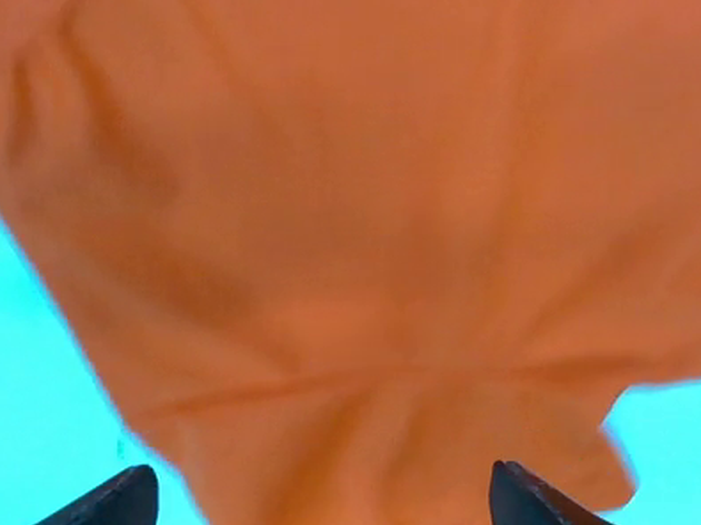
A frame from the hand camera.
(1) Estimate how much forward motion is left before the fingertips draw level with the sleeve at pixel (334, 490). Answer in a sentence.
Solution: The sleeve at pixel (334, 490) is 6.3cm ahead.
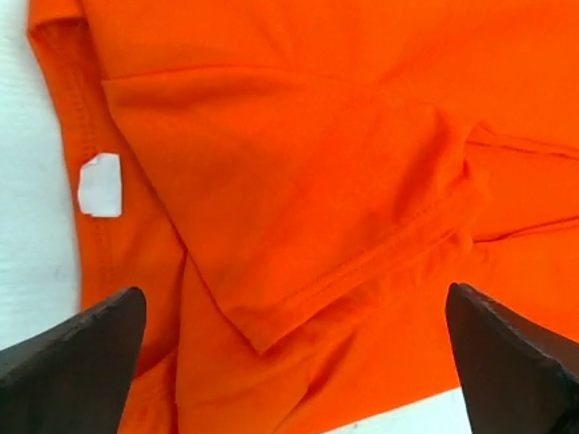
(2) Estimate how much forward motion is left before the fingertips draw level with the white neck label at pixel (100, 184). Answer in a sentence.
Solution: The white neck label at pixel (100, 184) is 7.1cm ahead.
